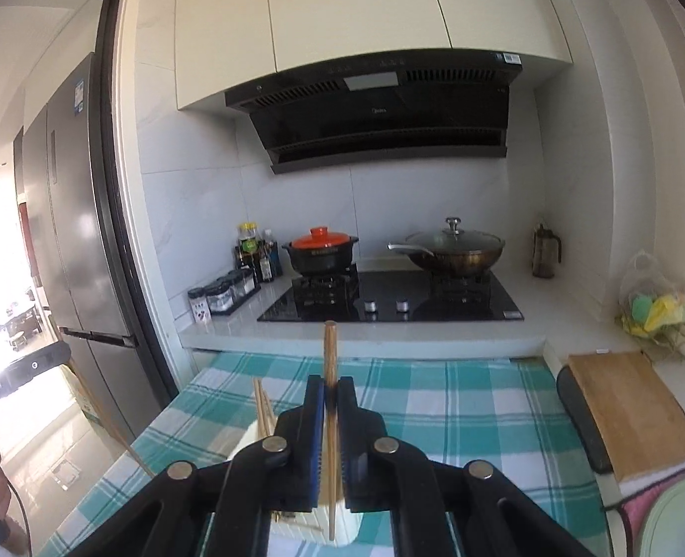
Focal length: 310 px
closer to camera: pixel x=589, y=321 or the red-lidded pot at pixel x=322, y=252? Pixel x=589, y=321
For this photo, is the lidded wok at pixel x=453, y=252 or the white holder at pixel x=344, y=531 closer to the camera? The white holder
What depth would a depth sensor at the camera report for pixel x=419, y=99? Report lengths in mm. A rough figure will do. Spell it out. Eight hundred forty-four millimetres
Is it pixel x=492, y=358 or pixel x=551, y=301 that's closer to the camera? Pixel x=492, y=358
